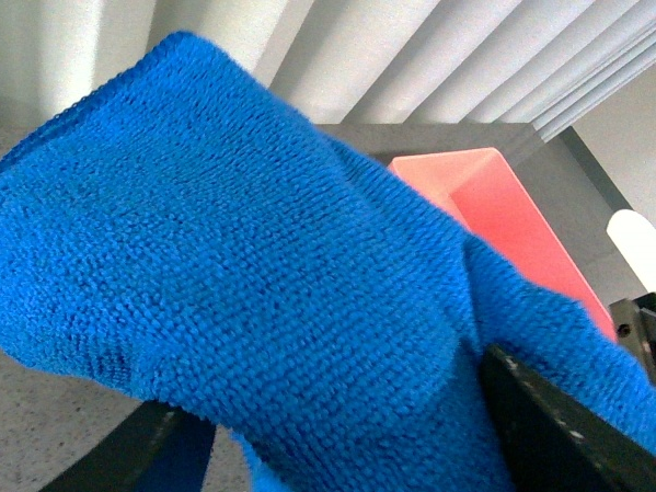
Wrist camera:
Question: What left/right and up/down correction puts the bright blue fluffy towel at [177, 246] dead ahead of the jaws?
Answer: Left by 34 mm, up by 30 mm.

